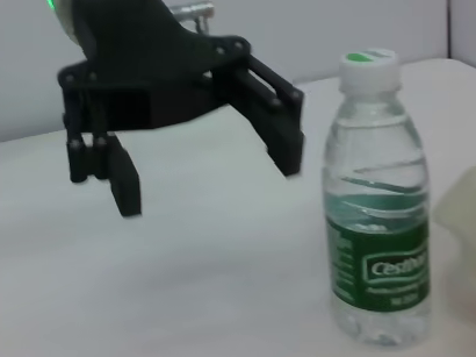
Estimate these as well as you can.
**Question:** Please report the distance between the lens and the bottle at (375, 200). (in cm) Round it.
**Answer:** Maybe 39 cm.

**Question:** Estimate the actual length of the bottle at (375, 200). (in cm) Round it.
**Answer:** I'd put the bottle at (375, 200) at 18 cm.

